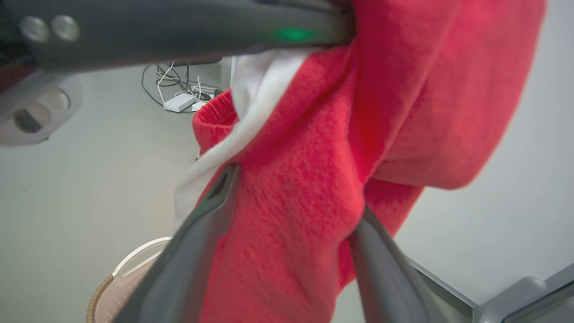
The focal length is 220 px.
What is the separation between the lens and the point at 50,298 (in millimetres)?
444

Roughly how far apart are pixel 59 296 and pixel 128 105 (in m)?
0.965

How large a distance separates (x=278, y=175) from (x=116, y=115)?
1.280m

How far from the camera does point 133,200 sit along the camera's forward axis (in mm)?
688

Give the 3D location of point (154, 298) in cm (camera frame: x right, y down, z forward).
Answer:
(-3.1, 3.3, 5.1)

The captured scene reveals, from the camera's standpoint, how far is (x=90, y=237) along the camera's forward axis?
1.869 ft

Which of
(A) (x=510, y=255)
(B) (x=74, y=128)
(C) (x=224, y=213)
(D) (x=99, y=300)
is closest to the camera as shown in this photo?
(C) (x=224, y=213)

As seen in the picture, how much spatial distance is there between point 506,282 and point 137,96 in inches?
66.40

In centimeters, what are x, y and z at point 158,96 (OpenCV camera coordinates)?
(-74.7, -37.6, 127.7)

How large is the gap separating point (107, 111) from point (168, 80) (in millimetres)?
505

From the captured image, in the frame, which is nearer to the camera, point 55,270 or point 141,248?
point 141,248

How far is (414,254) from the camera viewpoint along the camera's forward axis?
1.972 ft

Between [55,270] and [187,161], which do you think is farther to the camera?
[187,161]

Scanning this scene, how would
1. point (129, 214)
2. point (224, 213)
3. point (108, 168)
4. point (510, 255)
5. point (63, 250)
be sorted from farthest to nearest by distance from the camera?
point (108, 168)
point (129, 214)
point (63, 250)
point (510, 255)
point (224, 213)

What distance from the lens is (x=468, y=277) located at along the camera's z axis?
52.6 cm

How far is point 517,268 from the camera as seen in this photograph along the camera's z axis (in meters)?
0.452

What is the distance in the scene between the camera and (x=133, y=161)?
0.823 metres

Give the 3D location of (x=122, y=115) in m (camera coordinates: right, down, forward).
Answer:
(-0.798, -0.218, 1.053)

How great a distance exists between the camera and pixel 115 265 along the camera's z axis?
0.524 meters

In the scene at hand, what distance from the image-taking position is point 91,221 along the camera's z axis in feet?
1.980

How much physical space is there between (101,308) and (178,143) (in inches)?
27.63

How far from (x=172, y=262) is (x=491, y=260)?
2.261 ft

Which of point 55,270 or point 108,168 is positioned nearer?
point 55,270
